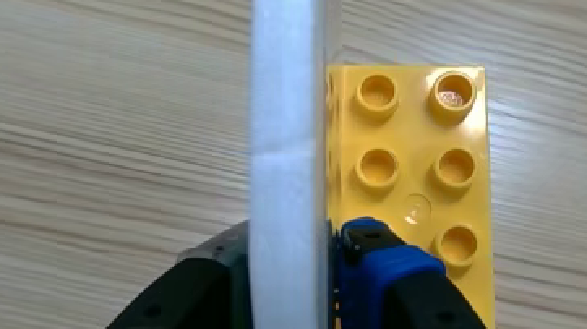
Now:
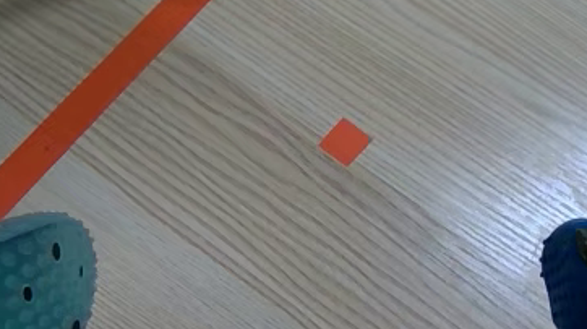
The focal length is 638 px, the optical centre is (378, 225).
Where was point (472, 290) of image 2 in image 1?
out of view
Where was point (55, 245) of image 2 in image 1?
on the gripper
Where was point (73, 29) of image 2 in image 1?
out of view
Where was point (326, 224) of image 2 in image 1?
out of view
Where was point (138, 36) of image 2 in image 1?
out of view
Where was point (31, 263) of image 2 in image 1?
on the gripper
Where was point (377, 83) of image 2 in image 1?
out of view
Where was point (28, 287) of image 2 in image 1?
on the gripper
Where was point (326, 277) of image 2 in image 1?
out of view
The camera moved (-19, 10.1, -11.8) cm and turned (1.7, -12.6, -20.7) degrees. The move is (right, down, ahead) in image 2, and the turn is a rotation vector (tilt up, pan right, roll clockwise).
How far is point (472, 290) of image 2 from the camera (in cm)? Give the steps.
Same point in image 1: out of view, so can't triangulate
Depth ≈ 31.0 cm
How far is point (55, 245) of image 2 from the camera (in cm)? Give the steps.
Same point in image 1: it moves with the camera, so can't triangulate
Depth ≈ 10.7 cm
